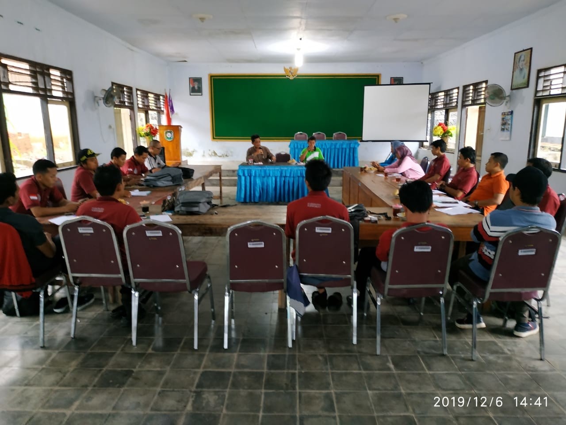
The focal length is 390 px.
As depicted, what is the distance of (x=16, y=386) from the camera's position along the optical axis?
2053mm

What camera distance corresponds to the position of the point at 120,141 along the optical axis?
755 cm

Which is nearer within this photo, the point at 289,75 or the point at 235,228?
the point at 235,228

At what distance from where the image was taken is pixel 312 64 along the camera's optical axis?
10289mm

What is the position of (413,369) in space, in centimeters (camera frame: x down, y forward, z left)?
(89, 220, -74)

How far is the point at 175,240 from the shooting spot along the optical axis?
222 cm

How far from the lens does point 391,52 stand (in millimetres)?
8766

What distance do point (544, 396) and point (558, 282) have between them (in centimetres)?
186

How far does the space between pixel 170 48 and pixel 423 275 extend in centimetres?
770

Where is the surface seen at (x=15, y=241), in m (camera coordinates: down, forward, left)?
(0.16, 2.23, 1.54)

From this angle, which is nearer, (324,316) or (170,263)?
(170,263)

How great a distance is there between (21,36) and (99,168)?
3137mm

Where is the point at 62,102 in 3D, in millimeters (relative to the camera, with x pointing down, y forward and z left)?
(-1580, 5555, 3169)

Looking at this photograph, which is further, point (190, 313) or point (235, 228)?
point (190, 313)

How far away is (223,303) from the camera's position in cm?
307

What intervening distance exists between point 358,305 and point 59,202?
2670 mm

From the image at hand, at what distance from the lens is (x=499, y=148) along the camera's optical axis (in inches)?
255

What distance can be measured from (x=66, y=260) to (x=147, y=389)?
942 mm

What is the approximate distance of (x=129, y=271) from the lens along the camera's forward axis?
2.41 metres

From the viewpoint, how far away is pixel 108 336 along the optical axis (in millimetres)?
2551

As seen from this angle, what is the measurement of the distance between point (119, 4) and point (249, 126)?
19.2ft

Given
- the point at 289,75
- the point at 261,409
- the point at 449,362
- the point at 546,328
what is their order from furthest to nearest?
the point at 289,75 > the point at 546,328 > the point at 449,362 > the point at 261,409

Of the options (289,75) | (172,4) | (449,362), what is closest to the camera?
(449,362)
